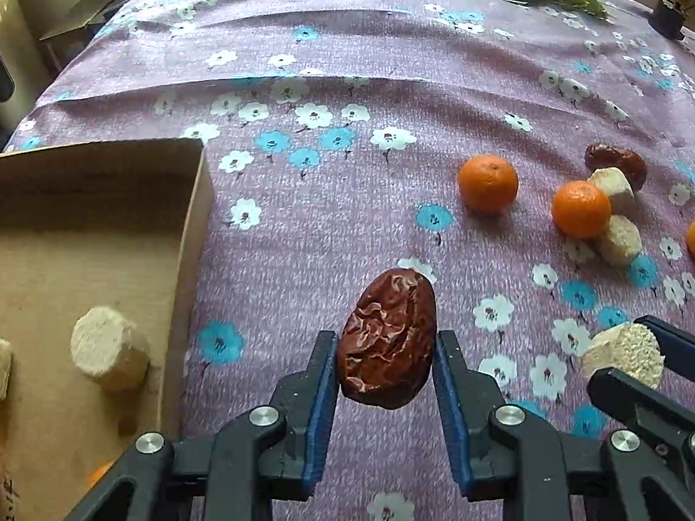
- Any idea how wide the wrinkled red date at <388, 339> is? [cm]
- Approximately 2.8 centimetres
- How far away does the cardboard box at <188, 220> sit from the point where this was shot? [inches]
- Approximately 6.1 inches
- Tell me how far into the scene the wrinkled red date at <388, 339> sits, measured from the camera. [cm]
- Approximately 10.7 centimetres
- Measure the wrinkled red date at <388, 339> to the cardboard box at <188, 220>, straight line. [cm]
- Approximately 10.8 centimetres
